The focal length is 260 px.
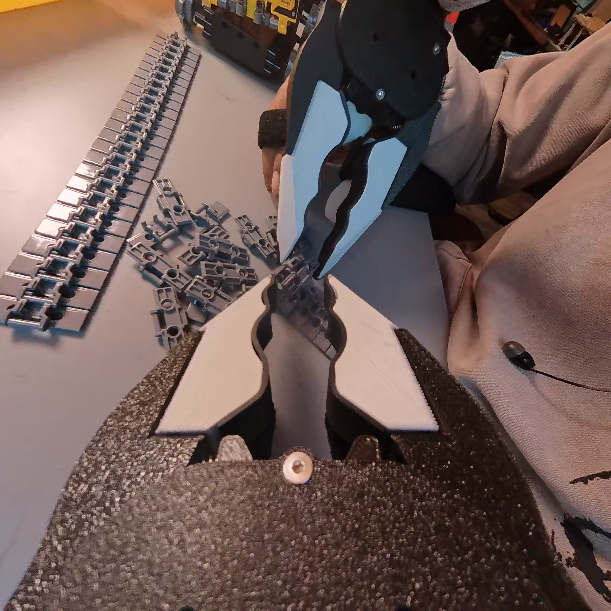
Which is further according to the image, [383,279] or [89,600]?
[383,279]

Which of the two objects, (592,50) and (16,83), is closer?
(16,83)

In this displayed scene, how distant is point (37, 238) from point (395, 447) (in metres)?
0.19

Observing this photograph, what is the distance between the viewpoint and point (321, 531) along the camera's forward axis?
0.143ft

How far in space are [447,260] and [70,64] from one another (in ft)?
1.22

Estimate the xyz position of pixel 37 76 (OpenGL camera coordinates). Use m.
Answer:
(-0.184, 0.158, -0.176)

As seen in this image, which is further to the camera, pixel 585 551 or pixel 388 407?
pixel 585 551

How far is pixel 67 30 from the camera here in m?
0.20

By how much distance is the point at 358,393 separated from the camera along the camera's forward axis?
7.2 centimetres

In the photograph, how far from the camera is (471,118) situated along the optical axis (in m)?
0.27

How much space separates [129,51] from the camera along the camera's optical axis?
0.22 meters

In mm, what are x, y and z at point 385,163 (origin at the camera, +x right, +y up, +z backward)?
(52, 91, -165)

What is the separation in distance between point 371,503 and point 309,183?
0.502 feet

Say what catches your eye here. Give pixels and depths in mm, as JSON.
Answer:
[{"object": "long assembled track strip", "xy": [92, 205], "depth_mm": 154}, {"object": "short grey track strip", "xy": [307, 311], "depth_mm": 187}]

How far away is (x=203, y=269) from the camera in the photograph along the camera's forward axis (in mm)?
153

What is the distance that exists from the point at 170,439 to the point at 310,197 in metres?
0.14

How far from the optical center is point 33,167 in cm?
15.1

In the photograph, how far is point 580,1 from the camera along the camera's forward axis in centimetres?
318.6
